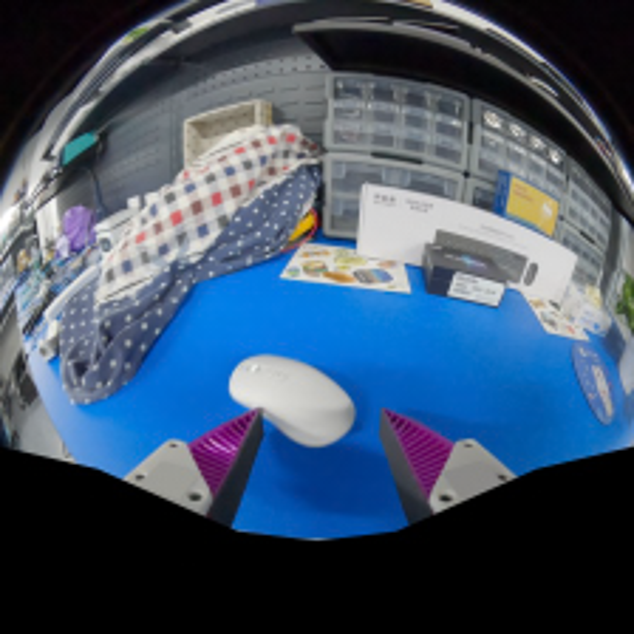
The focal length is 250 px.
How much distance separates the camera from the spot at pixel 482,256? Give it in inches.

Approx. 14.9 inches.

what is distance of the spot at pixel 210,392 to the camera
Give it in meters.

Approx. 0.221 meters.

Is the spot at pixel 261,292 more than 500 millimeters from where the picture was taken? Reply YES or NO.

NO.

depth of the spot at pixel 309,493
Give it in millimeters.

Approx. 151 millimeters.

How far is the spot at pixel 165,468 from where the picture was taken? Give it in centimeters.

Approx. 7.2 centimeters.

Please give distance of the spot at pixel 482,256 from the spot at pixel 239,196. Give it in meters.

Approx. 0.447 meters.

